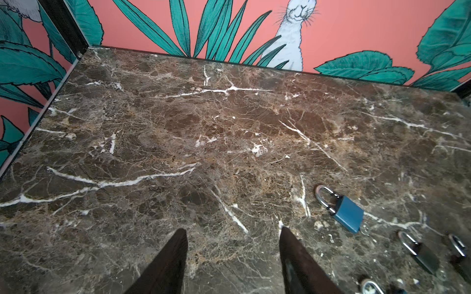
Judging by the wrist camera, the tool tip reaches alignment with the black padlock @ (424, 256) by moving down.
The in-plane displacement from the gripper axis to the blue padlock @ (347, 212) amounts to 20 centimetres to the right and 14 centimetres down.
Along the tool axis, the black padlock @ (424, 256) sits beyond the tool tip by 10 centimetres.
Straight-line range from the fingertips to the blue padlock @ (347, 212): 28 centimetres.
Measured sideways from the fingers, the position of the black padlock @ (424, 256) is 32 centimetres to the right.
